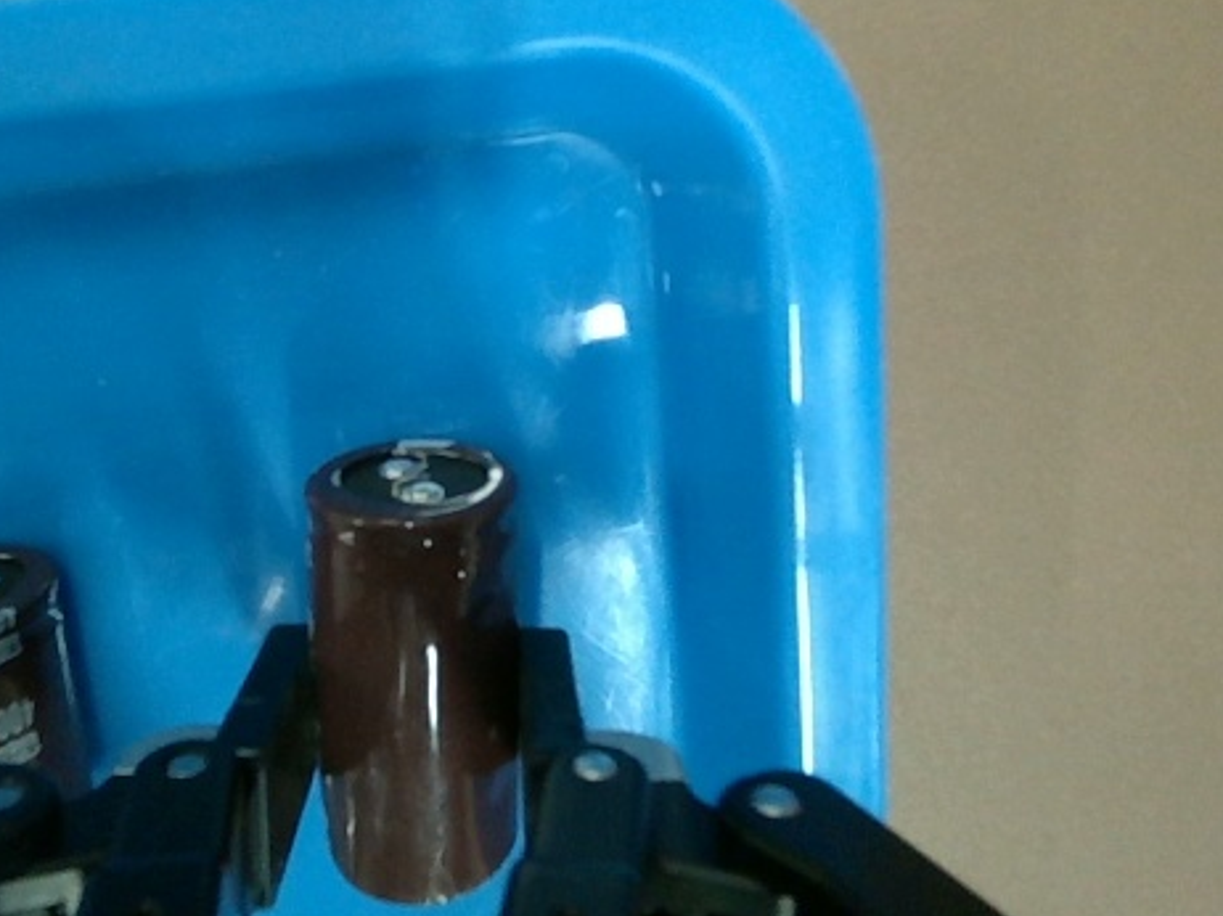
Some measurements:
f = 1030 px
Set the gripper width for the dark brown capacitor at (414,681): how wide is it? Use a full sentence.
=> The width of the dark brown capacitor at (414,681) is 2.8 centimetres.
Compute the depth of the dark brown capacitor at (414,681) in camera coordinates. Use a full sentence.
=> The dark brown capacitor at (414,681) has a depth from the camera of 13.5 centimetres.
